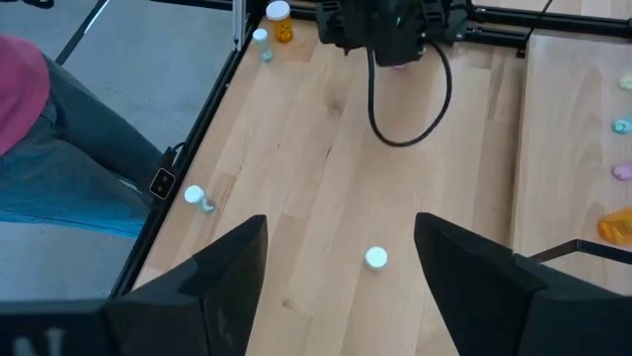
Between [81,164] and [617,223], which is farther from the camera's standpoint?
[81,164]

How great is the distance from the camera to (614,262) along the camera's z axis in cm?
38.3

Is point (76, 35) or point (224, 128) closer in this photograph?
point (224, 128)

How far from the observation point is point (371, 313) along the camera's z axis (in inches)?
17.15

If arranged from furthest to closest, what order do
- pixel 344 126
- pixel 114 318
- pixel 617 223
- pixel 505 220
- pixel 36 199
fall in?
pixel 36 199
pixel 344 126
pixel 505 220
pixel 617 223
pixel 114 318

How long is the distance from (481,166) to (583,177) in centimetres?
12.6

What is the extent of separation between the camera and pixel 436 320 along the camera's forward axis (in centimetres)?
42.2

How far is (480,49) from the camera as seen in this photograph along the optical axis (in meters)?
0.585

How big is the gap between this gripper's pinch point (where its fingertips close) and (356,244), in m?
0.380

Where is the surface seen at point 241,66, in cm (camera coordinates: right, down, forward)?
(-14.9, -21.8, 64.5)

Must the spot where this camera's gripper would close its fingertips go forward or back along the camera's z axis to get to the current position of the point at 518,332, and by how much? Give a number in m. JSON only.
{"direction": "back", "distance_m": 0.048}

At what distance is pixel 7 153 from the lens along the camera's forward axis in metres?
0.551

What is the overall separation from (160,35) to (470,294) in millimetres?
2203

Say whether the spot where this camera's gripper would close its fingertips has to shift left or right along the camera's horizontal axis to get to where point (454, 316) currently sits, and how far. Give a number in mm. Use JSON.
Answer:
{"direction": "right", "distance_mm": 27}

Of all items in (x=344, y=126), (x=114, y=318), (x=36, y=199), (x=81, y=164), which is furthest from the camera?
(x=81, y=164)

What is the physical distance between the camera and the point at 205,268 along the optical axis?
6.8cm

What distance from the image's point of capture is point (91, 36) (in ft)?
6.407

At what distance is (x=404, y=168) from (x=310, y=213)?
16.7 centimetres

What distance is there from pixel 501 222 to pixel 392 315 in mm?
208

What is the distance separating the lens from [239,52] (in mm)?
656

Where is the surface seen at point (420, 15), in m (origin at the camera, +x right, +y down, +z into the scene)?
(0.133, -0.201, 0.400)

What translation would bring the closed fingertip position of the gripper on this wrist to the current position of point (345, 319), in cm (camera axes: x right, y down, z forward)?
(3.1, 18.2, 32.8)

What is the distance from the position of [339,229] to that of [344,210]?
32 mm

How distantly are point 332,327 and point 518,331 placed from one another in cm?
41.5

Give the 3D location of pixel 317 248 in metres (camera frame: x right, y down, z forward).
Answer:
(0.004, 0.112, 0.480)

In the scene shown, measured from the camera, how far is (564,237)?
1.316 feet

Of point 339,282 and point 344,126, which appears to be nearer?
point 339,282
